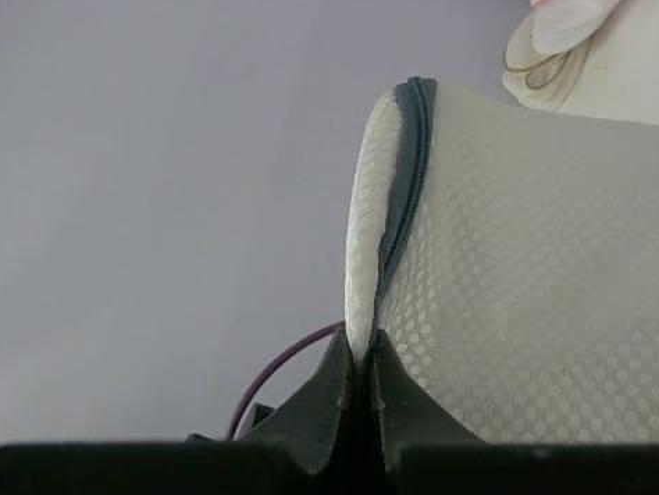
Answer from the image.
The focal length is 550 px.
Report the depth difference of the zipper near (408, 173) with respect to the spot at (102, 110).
-70.5 cm.
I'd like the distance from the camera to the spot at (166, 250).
The depth is 84.6 cm.
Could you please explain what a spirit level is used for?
A spirit level is used to check whether a surface is perfectly horizontal or vertical.
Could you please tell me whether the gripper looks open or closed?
Closed on the material
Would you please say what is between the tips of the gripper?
The edge of the whitish textured material
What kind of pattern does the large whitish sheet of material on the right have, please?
Small, repeated rounded cells
